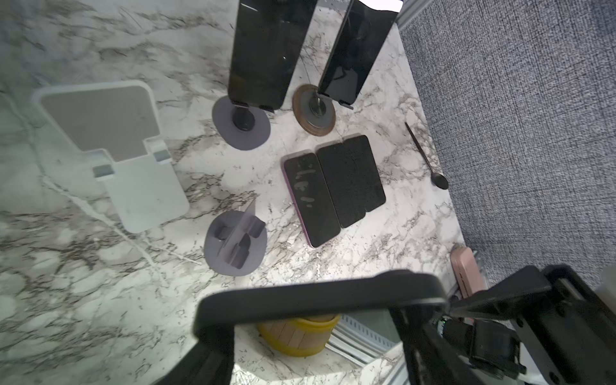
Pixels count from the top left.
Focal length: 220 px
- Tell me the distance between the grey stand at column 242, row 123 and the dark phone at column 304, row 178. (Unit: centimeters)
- approx. 12.6 centimeters
